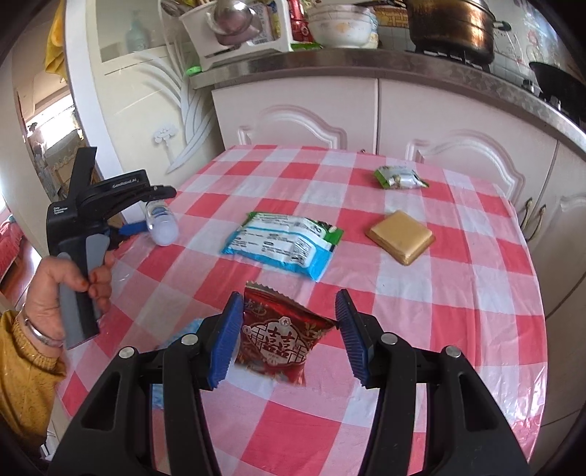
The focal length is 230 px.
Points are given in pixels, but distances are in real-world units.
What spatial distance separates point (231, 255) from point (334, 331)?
138mm

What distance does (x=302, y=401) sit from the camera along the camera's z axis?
0.131 meters

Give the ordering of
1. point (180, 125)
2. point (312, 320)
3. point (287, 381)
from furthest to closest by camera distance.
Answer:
point (180, 125) > point (287, 381) > point (312, 320)

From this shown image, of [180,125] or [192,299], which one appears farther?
[180,125]

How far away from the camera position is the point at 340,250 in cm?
22.8

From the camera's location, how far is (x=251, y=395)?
137 millimetres

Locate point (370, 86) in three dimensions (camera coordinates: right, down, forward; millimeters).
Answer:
(147, -278, 322)

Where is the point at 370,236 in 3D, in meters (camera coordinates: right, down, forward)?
(0.087, -0.003, 0.233)

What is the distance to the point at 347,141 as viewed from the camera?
0.421 m

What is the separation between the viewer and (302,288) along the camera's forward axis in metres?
0.202

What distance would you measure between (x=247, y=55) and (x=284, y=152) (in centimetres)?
24.3

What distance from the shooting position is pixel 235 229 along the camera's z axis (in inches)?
10.76

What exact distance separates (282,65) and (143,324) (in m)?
0.473

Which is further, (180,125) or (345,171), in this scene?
(180,125)

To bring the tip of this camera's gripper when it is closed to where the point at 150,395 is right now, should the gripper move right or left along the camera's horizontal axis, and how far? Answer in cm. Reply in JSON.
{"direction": "left", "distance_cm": 5.4}

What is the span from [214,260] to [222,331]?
0.542 ft

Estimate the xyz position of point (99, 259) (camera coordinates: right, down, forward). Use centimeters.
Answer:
(-19.4, 2.1, 16.7)

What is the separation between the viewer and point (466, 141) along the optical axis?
0.292 meters

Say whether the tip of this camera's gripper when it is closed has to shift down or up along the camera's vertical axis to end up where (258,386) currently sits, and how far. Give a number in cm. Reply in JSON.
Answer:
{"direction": "down", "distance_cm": 7.5}

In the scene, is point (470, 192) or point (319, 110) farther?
point (319, 110)

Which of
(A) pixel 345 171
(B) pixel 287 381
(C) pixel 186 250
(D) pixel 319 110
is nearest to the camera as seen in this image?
(B) pixel 287 381

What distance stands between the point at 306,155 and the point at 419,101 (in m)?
0.242

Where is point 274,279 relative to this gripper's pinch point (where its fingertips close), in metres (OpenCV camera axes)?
(-0.016, 0.002, 0.084)

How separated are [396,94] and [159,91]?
0.544 m

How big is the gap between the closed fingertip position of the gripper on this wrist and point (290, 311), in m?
0.021

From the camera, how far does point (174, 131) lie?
49.5 cm

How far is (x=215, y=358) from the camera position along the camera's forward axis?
2.83 inches
